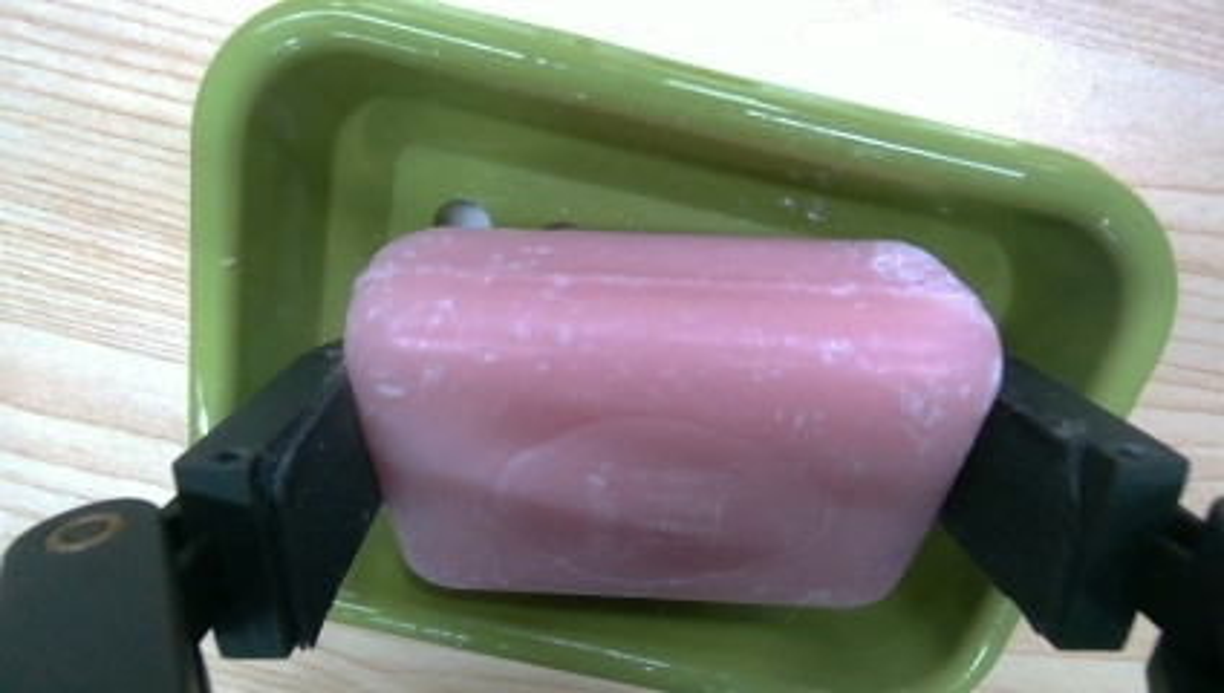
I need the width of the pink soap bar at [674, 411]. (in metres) 0.047 metres.
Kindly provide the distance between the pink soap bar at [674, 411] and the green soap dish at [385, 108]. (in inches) 2.5 inches.
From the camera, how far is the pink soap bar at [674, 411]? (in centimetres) 6.8 centimetres.
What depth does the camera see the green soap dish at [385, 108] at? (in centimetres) 9.3 centimetres.
